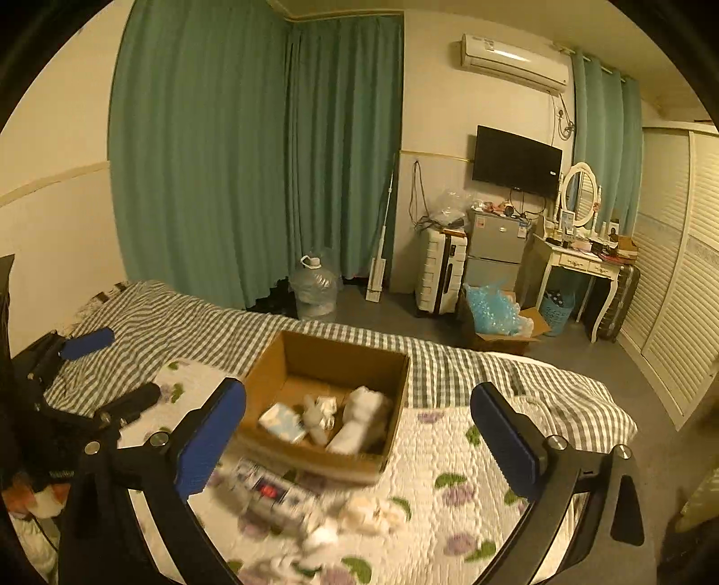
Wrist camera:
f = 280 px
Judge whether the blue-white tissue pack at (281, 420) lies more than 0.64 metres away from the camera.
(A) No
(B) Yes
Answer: A
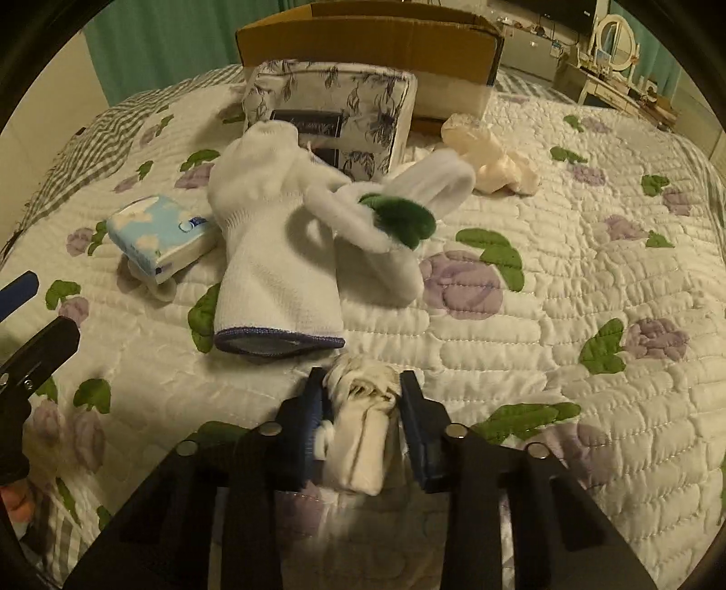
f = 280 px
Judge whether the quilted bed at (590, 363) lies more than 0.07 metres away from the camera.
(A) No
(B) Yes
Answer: B
